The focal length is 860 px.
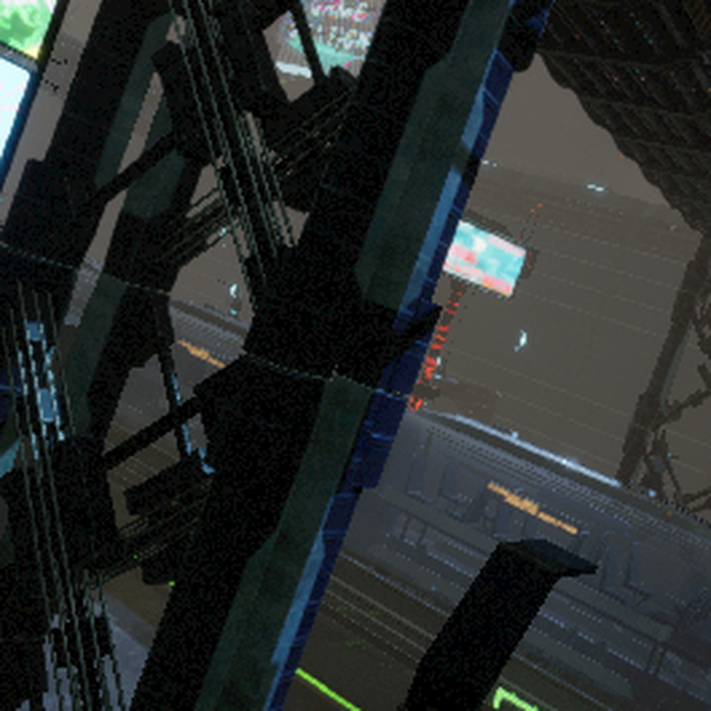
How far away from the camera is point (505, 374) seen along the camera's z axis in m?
34.1

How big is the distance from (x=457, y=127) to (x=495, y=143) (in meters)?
45.5

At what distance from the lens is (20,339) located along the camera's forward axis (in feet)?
20.8

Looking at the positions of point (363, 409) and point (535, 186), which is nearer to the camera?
point (363, 409)

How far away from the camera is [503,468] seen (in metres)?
33.7

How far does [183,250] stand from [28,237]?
3.89 feet

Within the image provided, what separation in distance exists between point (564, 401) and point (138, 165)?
2823cm

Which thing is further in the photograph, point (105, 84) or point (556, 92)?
point (556, 92)

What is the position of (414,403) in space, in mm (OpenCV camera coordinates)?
(1669, 1233, 22239)

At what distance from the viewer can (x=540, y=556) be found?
4.24 m

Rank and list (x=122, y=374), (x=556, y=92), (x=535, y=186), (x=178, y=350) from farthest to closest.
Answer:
(x=556, y=92) → (x=535, y=186) → (x=178, y=350) → (x=122, y=374)

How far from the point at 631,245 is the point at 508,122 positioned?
20.5 meters

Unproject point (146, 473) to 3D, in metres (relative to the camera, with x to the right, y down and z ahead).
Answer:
(-4.27, 2.50, 19.22)

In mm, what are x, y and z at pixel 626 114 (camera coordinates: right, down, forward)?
(3701, -3273, 11149)

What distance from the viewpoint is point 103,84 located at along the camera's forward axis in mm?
6467

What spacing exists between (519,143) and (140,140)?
69.6 feet

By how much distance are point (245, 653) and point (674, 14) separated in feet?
23.2

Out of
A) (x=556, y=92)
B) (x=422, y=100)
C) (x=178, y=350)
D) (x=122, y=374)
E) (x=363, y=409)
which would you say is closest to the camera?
(x=422, y=100)

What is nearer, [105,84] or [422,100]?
[422,100]

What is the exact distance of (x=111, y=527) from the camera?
18.7 ft

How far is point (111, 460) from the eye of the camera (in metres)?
5.67

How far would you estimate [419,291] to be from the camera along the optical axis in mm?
5558

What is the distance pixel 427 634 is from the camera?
14.4 m
